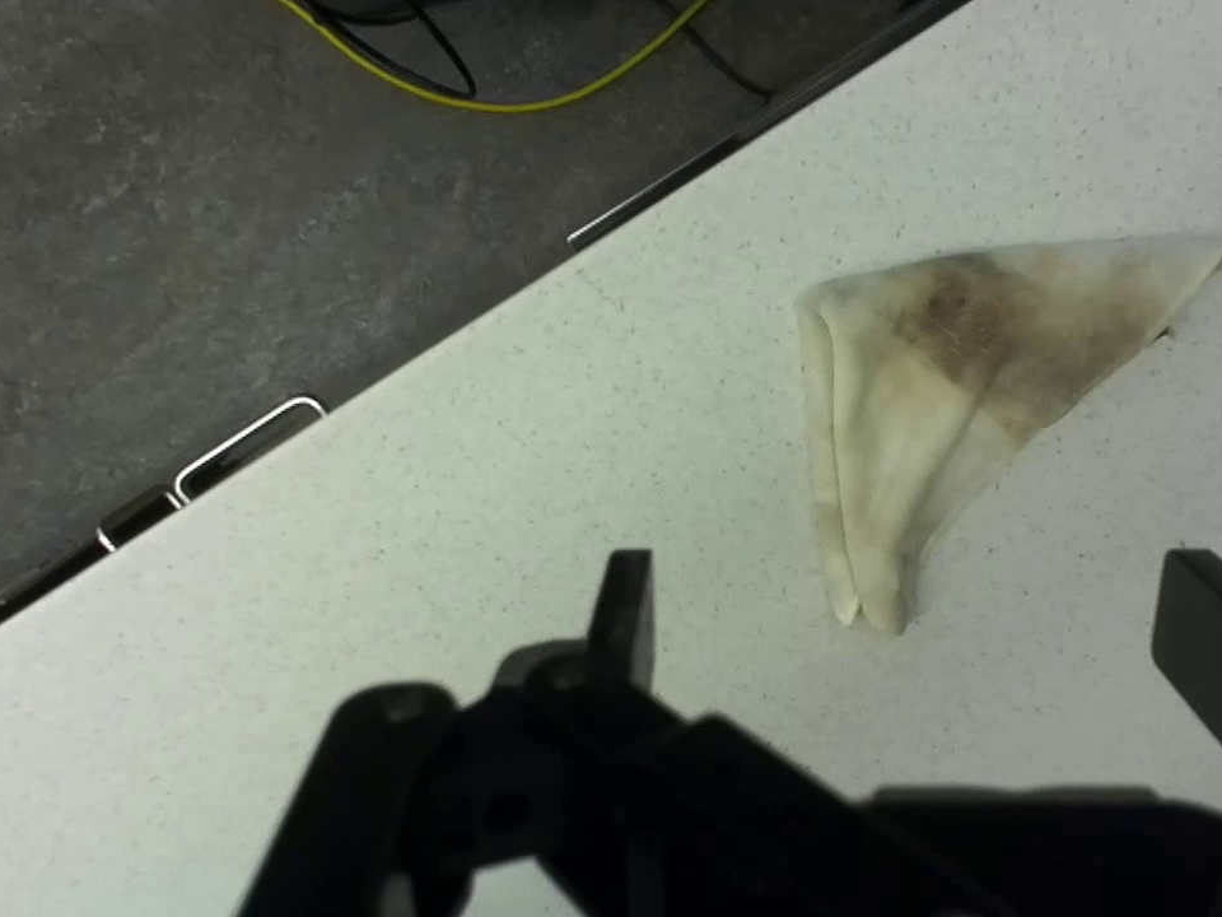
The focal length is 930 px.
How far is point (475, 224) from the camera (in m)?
1.34
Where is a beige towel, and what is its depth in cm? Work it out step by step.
Location: (946, 357)
Edges: (855, 274), (1037, 433)
Apparent size = √((1037 - 855)² + (433 - 274)²) = 242 px
True size ≈ 12.9 cm
Distance = focal length × true size / apparent size = 930 × 12.9 / 242 = 49.6 cm
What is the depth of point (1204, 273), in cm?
46.7
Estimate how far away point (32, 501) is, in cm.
139.6
